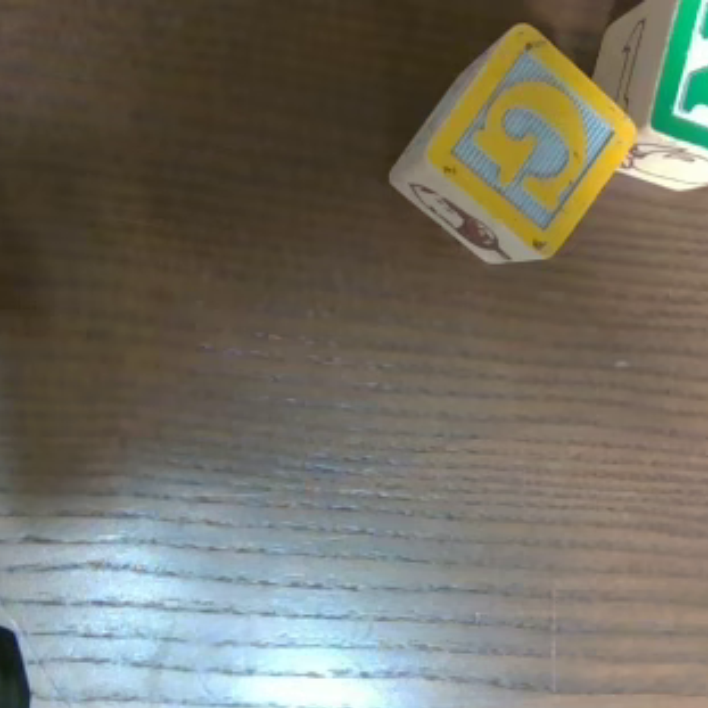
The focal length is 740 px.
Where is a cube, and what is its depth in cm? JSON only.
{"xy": [511, 158], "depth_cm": 13.0}
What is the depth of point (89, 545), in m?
0.156
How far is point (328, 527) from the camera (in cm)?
16.6
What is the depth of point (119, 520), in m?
0.156
